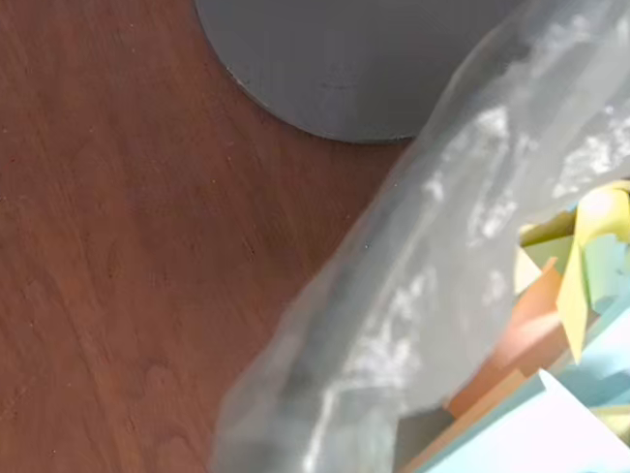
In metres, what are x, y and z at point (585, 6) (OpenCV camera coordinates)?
(0.039, -0.031, 0.088)

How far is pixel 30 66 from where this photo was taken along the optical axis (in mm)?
343

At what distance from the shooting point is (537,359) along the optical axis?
194 mm

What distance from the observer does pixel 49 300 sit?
334mm

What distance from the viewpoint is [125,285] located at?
332 millimetres

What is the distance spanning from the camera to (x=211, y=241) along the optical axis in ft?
1.088

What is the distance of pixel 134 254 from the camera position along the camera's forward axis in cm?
33.3

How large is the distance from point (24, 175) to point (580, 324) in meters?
0.276

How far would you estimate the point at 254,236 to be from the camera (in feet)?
1.085

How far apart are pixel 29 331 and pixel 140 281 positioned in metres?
0.058

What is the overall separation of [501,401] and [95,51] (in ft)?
0.874

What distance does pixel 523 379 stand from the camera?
187mm

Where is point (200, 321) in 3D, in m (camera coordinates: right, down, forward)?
(-0.055, 0.037, 0.329)

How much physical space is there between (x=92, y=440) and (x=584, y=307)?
0.240 m

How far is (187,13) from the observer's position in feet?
1.119

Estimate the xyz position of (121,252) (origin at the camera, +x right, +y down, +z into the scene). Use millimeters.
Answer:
(-96, 6, 334)

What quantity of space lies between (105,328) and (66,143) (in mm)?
90
